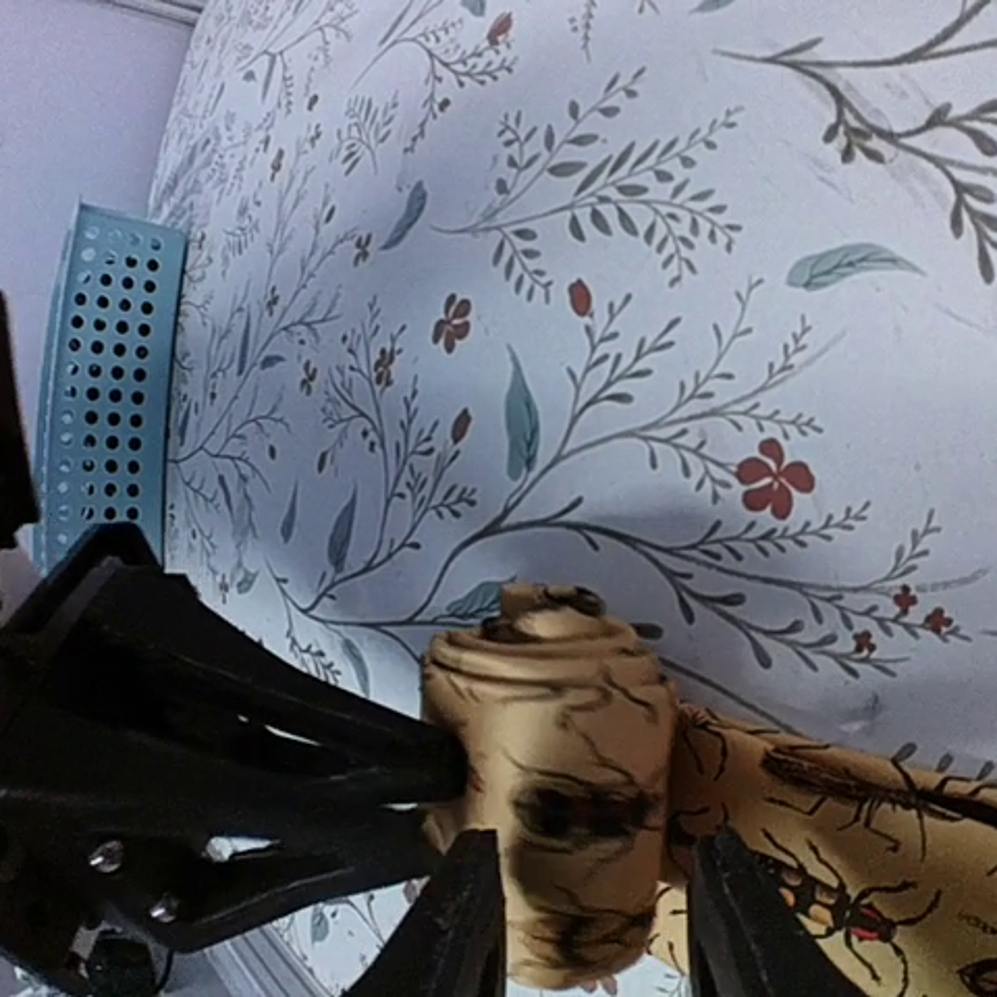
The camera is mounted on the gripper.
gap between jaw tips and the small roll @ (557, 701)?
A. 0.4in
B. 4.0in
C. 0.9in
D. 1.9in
C
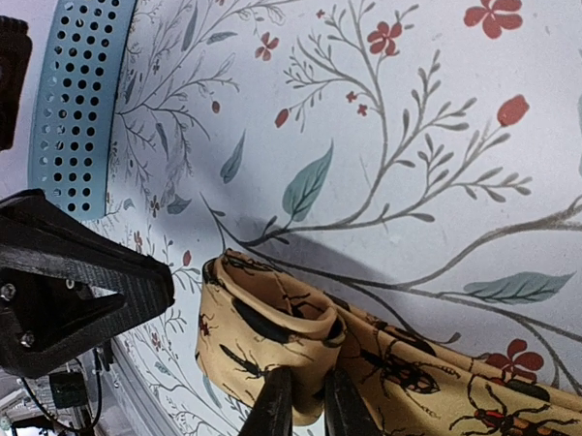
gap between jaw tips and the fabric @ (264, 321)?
0.9in
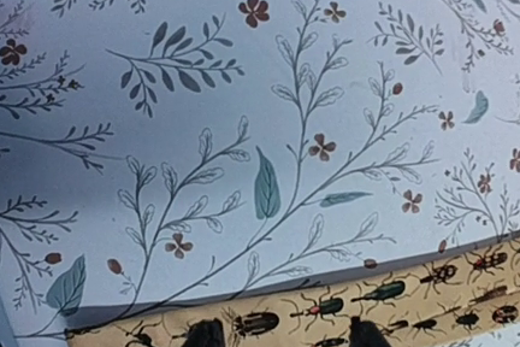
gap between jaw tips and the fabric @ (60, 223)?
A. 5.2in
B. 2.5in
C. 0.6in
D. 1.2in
A
